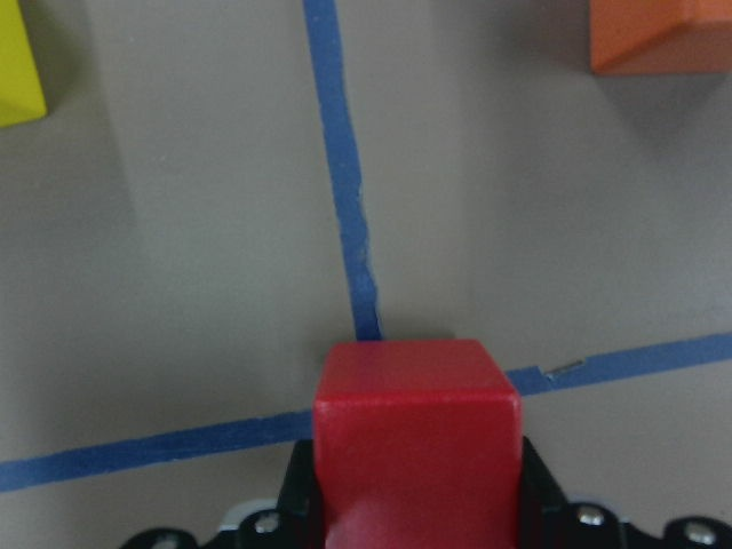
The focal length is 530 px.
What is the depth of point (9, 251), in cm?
16.5
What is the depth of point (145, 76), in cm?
16.2
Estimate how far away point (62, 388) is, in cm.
17.1
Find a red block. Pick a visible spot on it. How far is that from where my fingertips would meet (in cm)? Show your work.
Where the fingertips would meet: at (410, 466), depth ≈ 16.0 cm
Red block: at (418, 418), depth ≈ 12.4 cm
Forward = object depth - fingertip depth = 12.4 - 16.0 = -3.6 cm
Right of the fingertips ≈ -0.1 cm
Down from the fingertips ≈ -2.4 cm
Total distance = sqrt(forward^2 + right^2 + down^2) = sqrt((-3.6)^2 + (-0.1)^2 + (-2.4)^2) = 4.3 cm
